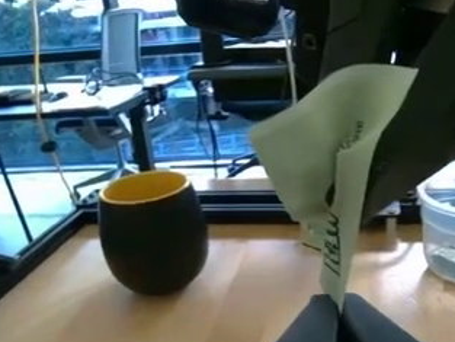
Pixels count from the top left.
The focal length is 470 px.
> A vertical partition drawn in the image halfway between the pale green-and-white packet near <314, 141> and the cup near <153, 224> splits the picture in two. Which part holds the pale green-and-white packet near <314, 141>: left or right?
Right.
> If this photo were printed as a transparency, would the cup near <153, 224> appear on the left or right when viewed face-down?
Right.
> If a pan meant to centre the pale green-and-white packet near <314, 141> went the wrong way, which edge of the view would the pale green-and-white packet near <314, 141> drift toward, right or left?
Right.
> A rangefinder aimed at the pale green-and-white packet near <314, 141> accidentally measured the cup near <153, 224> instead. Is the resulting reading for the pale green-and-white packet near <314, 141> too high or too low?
Too high.
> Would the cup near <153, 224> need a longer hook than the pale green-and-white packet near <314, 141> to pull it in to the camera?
Yes.
